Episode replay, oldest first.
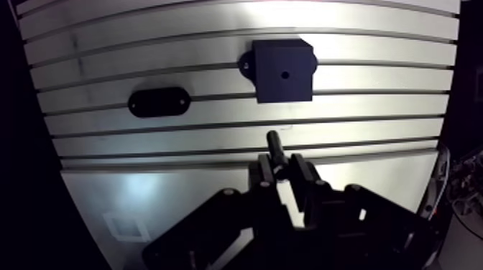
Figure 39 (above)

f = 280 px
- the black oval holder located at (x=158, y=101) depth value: 42.0 centimeters.
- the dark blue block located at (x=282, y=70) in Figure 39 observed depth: 33.7 centimeters.
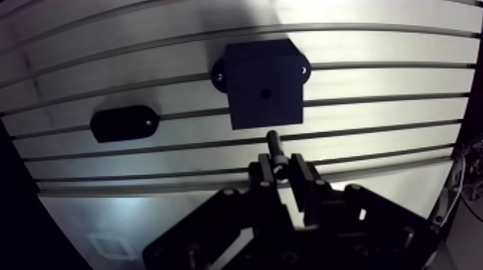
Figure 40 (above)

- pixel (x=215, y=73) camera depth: 31.8 centimeters.
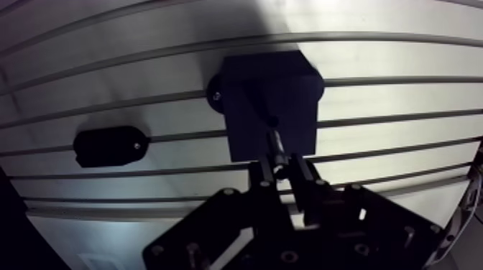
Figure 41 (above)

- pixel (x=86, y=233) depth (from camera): 40.9 centimeters.
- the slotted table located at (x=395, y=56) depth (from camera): 24.7 centimeters.
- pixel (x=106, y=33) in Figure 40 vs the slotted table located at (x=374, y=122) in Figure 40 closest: Pixel (x=106, y=33) in Figure 40.
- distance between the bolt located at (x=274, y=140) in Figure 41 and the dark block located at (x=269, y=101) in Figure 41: 3.4 centimeters.
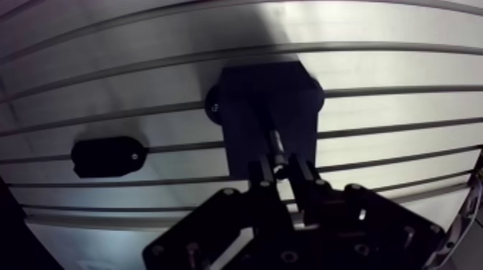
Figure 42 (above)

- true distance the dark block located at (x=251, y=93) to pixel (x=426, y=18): 20.8 centimeters.
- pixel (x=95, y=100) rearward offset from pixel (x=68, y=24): 4.7 centimeters.
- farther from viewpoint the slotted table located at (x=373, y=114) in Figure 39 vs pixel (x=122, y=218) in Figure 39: Pixel (x=122, y=218) in Figure 39.
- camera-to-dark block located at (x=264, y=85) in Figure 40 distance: 25.9 centimeters.
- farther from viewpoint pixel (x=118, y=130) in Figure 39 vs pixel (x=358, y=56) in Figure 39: Pixel (x=118, y=130) in Figure 39.
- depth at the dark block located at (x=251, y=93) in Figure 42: 19.9 centimeters.
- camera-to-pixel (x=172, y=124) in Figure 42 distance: 29.2 centimeters.
